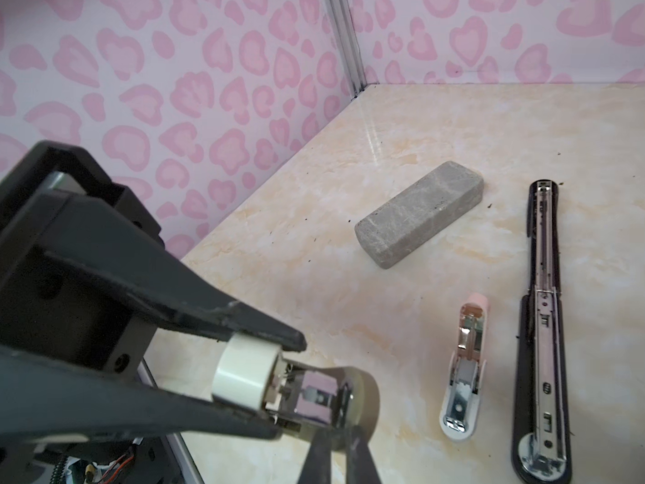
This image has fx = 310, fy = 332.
<question>Picture this frame reflected across its horizontal center line. On which side of the small white cylinder at [241, 374], right or left, does the black stapler land?</question>
<answer>right</answer>
<question>Suppose a depth-based mist overlay is applied to the picture. Which of the small white cylinder at [241, 374] or the black stapler would be hidden more by the mist?</question>
<answer>the black stapler</answer>
<question>Scanning the image from right to left, is the small white cylinder at [241, 374] passed before the black stapler?</question>
<answer>no</answer>
